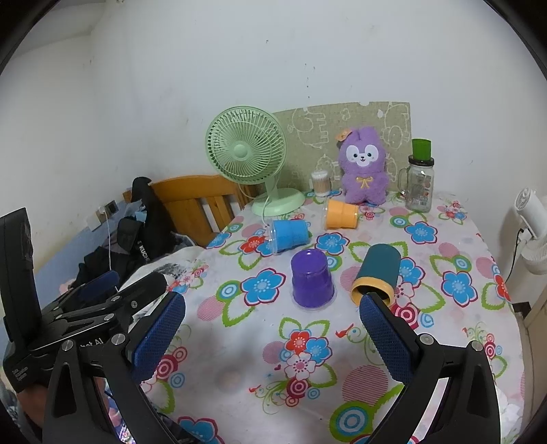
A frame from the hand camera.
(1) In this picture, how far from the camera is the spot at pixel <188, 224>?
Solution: Roughly 102.8 cm
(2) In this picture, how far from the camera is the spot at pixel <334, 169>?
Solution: Roughly 63.9 cm
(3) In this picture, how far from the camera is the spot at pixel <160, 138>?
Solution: Roughly 81.5 cm
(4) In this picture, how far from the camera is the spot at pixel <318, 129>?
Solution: Roughly 58.3 cm
